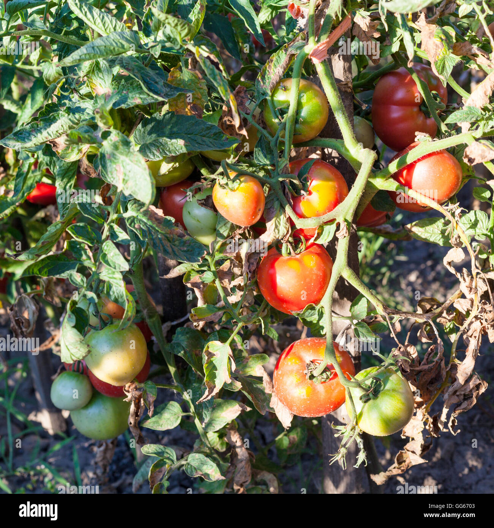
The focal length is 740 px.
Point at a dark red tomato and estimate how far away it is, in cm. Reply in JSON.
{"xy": [403, 106], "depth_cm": 70.3}
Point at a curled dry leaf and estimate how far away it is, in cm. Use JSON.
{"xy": [238, 461], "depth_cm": 78.6}
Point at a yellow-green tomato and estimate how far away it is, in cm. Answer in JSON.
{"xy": [383, 404], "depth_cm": 65.0}
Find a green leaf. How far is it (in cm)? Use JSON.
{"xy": [178, 136], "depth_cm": 61.3}
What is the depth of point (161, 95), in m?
0.583
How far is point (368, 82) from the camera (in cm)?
75.7
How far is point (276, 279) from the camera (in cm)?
66.4
